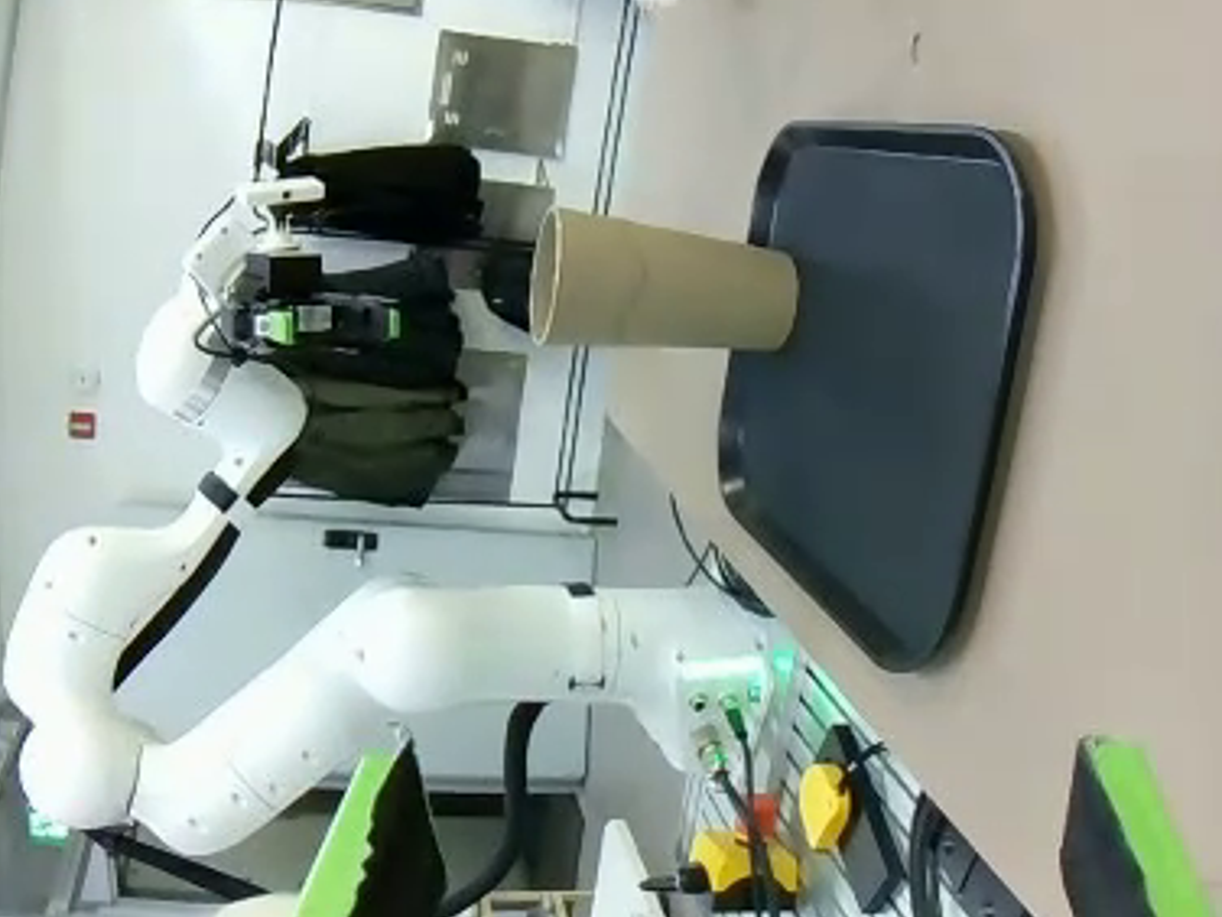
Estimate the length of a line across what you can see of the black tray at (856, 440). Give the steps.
Actual size ≈ 26.3 cm
Opposite edges: (831, 613), (912, 128)
Size in pixels = √((912 - 831)² + (613 - 128)²) = 492 px
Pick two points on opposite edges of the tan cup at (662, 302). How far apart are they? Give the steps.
Actual size ≈ 7.2 cm
Opposite edges: (661, 347), (665, 230)
Size in pixels = √((665 - 661)² + (347 - 230)²) = 117 px
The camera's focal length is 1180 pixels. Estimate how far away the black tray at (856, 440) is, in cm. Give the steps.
Distance from the camera = focal length · actual size / size in pixels = 1180 · 26.3 / 492 = 63.1 cm
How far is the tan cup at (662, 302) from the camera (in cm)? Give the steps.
Distance from the camera = focal length · actual size / size in pixels = 1180 · 7.2 / 117 = 72.6 cm
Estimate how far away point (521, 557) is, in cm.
461.3
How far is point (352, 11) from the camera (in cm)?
393.7
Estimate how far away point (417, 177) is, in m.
3.94
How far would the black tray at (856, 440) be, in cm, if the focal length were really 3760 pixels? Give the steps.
Distance from the camera = focal length · actual size / size in pixels = 3760 · 26.3 / 492 = 201.0 cm
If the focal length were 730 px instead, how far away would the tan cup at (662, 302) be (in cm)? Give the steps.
Distance from the camera = focal length · actual size / size in pixels = 730 · 7.2 / 117 = 44.9 cm
